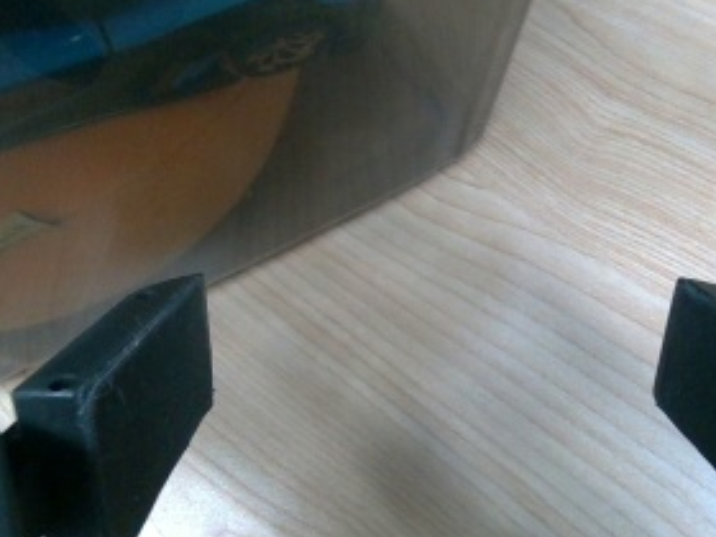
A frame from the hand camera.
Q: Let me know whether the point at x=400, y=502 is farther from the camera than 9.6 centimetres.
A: yes
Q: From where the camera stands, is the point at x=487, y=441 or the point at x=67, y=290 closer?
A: the point at x=67, y=290
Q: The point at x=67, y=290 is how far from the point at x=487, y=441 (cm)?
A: about 11.1 centimetres
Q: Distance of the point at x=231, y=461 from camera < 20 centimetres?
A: yes
